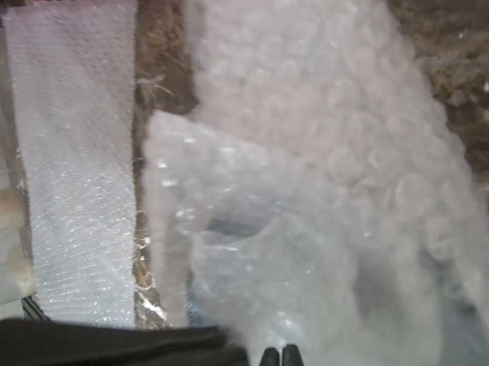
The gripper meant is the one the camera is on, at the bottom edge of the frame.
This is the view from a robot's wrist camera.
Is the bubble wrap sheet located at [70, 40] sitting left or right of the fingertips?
left
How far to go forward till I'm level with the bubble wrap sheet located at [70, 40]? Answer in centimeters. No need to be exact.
22 centimeters
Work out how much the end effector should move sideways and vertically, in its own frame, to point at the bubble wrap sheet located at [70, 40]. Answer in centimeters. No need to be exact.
20 centimeters left, 12 centimeters up
